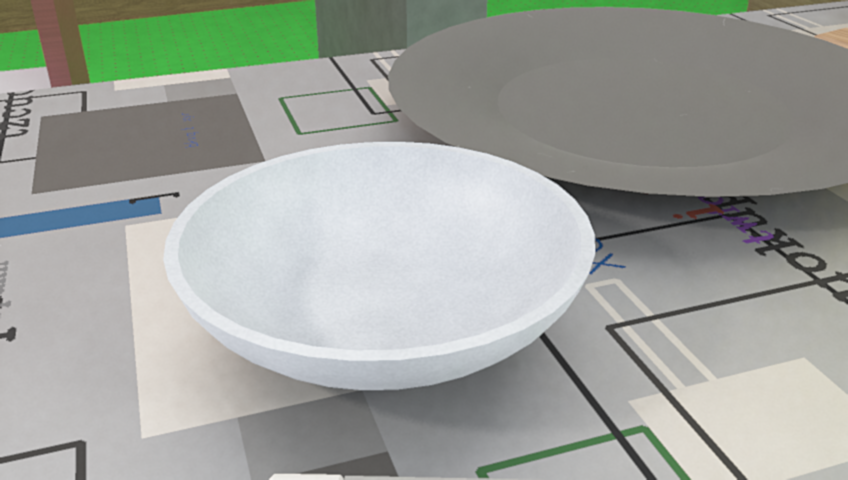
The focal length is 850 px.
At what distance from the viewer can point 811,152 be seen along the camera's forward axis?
0.263 m

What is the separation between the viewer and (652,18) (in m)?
0.378

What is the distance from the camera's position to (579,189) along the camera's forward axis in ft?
0.867

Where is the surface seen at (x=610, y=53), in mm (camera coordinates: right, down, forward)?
(79, -79, 361)

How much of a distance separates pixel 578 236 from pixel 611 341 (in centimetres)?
2.6

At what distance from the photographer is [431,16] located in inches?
65.24

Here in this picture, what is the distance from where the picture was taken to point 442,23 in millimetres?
1672

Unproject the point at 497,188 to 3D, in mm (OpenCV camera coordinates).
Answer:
(19, -14, 225)

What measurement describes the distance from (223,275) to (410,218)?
0.055 metres

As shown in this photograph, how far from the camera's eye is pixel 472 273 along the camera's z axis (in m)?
0.216

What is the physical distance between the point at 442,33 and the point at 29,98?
16.6 cm

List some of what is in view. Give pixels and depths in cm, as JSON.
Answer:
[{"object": "bowl", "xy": [379, 262], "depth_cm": 22.0}]

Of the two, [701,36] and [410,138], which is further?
[701,36]

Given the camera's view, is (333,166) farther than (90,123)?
No

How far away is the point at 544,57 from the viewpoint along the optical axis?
355 mm

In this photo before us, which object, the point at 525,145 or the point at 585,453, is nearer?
the point at 585,453

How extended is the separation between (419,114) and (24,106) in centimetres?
15.8

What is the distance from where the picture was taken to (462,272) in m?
0.216
